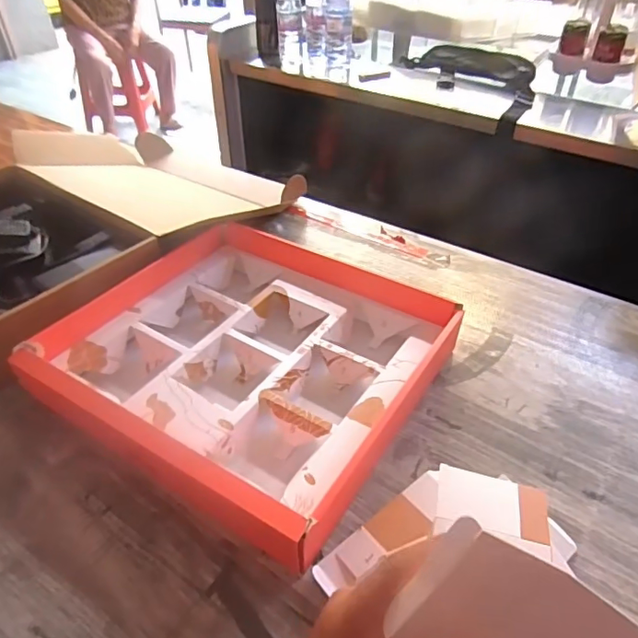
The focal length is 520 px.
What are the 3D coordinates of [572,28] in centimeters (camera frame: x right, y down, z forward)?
(55.7, -63.8, 115.0)

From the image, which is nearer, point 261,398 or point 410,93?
point 261,398

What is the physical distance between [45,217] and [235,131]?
2.521 feet

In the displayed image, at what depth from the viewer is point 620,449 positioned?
1.734ft

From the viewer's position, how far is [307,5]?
1.267 meters

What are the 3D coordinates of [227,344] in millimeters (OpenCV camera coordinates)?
(-109, 31, 620)

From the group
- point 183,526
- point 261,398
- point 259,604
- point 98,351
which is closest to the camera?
point 259,604

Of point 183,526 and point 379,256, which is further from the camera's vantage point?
point 379,256

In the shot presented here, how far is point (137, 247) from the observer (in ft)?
2.264

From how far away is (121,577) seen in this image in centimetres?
43.5

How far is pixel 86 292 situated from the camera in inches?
25.18

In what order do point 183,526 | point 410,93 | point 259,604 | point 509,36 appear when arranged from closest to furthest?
point 259,604, point 183,526, point 410,93, point 509,36

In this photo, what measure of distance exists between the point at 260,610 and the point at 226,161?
1323mm

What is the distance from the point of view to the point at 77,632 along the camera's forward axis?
0.406m

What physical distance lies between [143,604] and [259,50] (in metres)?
1.328

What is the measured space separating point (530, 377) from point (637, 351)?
0.153 metres

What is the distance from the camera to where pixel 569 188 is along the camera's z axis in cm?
119.4

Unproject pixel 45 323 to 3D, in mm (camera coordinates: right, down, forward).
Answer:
(-315, 6, 601)

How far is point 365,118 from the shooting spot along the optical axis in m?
1.732

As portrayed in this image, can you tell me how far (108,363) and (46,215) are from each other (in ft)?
1.157

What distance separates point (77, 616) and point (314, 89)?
4.021 ft

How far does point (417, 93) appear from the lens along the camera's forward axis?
114.1cm

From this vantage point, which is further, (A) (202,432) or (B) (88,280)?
(B) (88,280)
